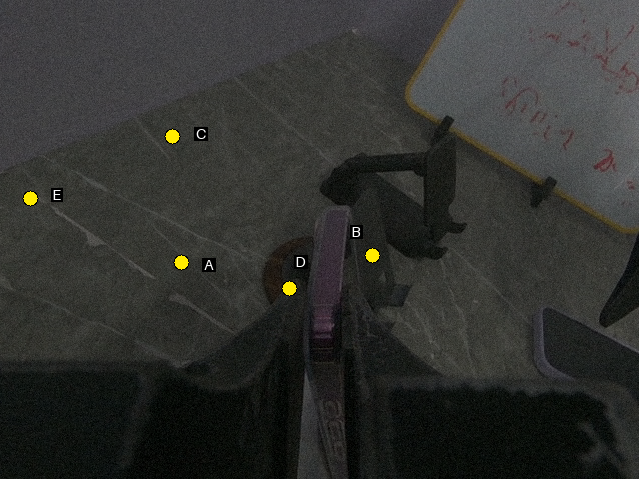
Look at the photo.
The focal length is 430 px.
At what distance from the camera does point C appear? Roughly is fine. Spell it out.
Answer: forty-one centimetres
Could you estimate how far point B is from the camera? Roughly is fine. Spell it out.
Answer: thirty centimetres
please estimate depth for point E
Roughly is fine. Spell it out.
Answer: thirty-two centimetres
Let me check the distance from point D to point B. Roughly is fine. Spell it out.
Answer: seventeen centimetres
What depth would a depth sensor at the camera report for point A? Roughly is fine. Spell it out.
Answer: thirty-two centimetres
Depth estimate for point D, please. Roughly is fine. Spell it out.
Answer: fourteen centimetres
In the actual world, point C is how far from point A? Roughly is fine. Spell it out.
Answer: fifteen centimetres
